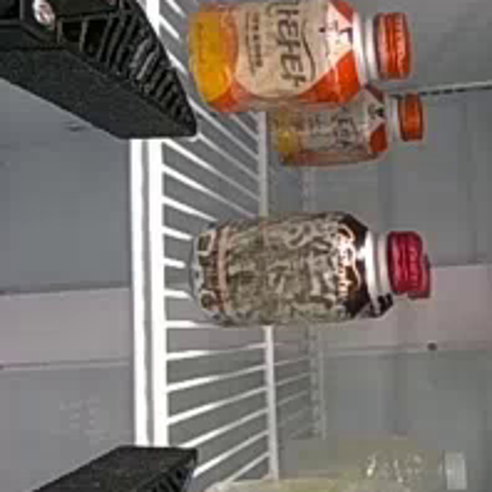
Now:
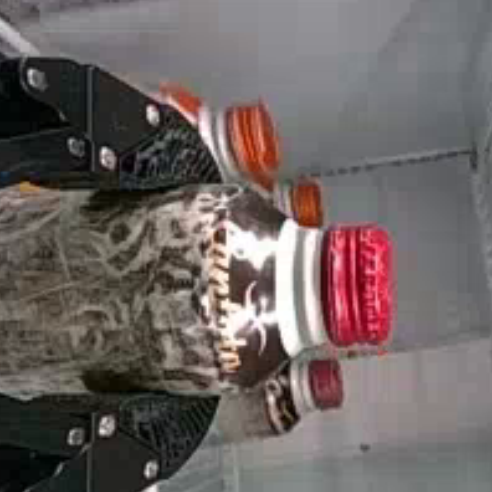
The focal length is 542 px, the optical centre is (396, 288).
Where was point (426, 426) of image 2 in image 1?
[491, 332]
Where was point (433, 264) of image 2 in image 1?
out of view
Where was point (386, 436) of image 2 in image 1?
[454, 338]
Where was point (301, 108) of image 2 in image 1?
[413, 25]
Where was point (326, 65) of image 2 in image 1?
out of view
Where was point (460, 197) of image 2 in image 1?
out of view
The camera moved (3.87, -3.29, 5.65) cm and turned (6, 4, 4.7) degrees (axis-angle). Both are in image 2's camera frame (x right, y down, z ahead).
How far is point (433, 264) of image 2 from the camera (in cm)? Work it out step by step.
In image 1: out of view, so can't triangulate
Depth by eye ≈ 55.4 cm
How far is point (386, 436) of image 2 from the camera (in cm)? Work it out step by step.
In image 1: (454, 338)
Lens distortion: small
Corrected for the turn = (454, 338) rotated by (-6, -4, -4.7) degrees = (423, 392)
Shift in y = 392 - 436 = -44 px
Pixels from centre = 392 - 288 = 104 px
Depth = (focal length · move down - pixels from centre · move ahead) / shift = (542 · (-3.29) - 104 · 5.65) / (-44) = (-1783.18 - 587.6) / (-44) = -2370.78 / (-44) = 53.9 cm
